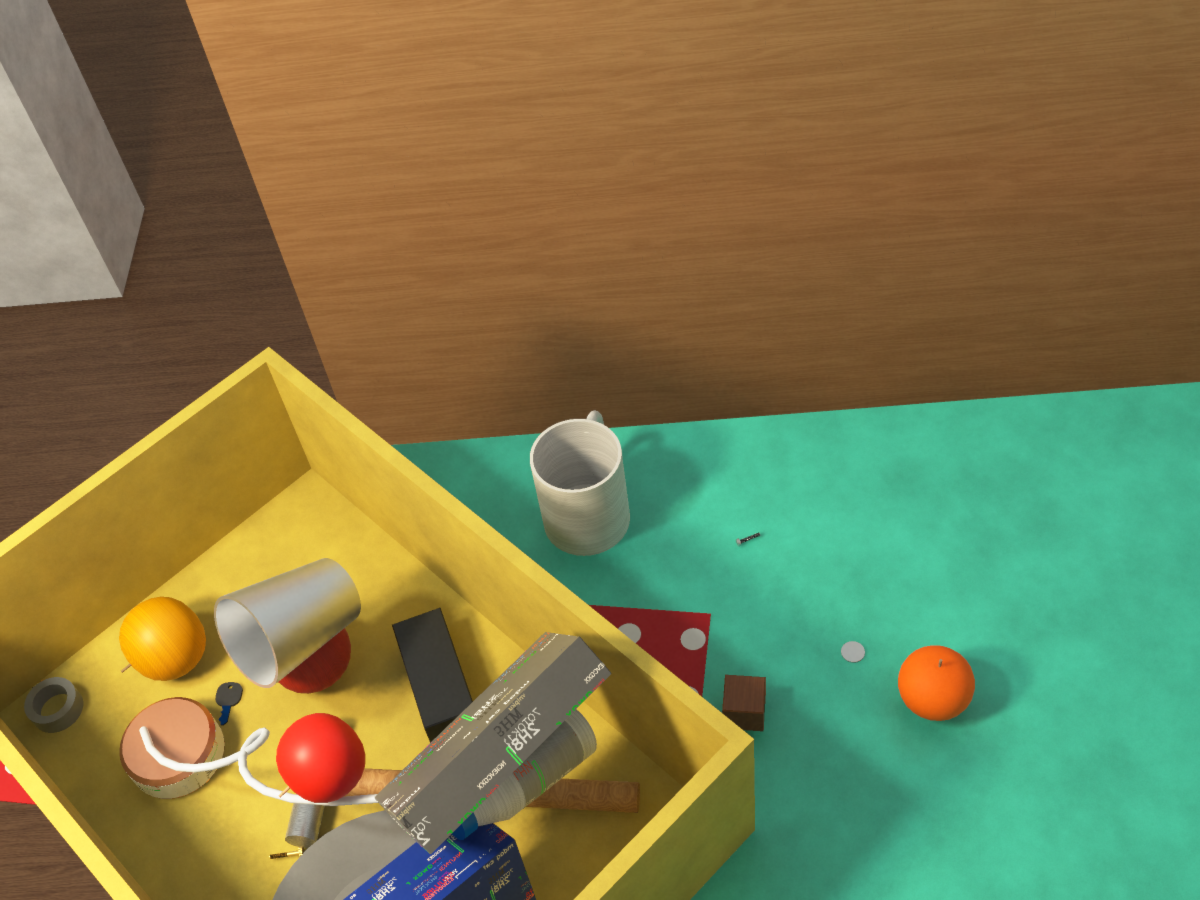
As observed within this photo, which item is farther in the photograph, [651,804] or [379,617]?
[379,617]

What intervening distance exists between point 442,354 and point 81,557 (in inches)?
26.69

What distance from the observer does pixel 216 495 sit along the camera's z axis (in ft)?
4.475

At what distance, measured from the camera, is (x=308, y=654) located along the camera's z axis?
1.180 m

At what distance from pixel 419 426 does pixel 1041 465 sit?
0.915 meters

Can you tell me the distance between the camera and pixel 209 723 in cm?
123.9

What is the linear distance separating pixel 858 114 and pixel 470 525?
70.1 centimetres

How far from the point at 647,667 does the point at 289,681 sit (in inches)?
13.74

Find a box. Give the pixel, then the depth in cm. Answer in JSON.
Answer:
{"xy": [492, 738], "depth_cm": 102.0}

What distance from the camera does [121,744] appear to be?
4.056 feet

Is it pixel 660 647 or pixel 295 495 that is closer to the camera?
pixel 660 647

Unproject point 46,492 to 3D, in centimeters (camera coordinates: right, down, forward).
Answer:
(-90.8, 7.0, 231.2)

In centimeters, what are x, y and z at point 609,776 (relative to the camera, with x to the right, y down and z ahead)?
(0.8, 28.1, 121.1)

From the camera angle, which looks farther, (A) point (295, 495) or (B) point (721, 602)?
(A) point (295, 495)

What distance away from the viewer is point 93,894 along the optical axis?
188.3 centimetres

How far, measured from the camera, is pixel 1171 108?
1.568 meters

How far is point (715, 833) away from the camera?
43.14 inches

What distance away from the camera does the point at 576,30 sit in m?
1.466
